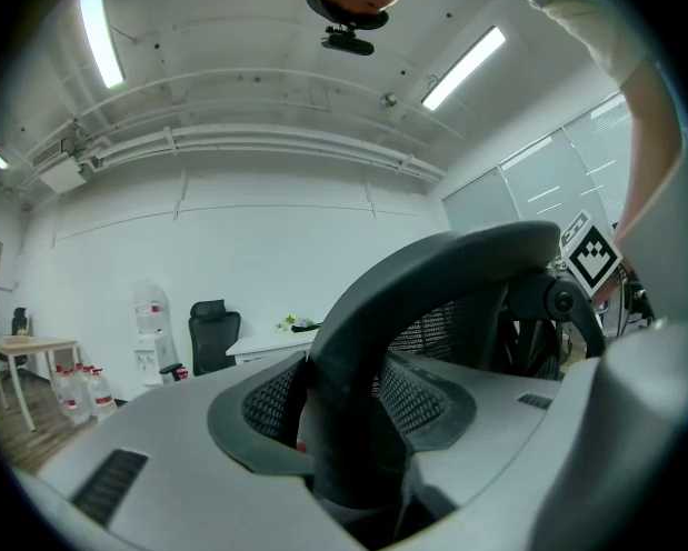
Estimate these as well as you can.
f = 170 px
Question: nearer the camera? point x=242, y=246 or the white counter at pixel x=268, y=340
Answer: white counter at pixel x=268, y=340

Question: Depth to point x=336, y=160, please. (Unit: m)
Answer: 2.44

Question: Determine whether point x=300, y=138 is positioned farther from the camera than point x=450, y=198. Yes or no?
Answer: no

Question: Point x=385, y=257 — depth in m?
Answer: 2.34

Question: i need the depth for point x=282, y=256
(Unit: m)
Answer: 1.81

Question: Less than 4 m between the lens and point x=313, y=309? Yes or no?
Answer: yes

